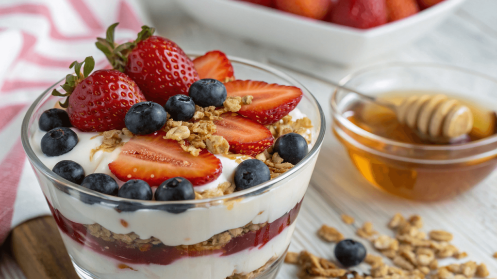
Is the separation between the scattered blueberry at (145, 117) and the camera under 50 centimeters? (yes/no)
yes
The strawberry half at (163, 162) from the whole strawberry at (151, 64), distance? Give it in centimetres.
4.9 centimeters
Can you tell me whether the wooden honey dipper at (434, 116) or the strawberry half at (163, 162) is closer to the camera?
the strawberry half
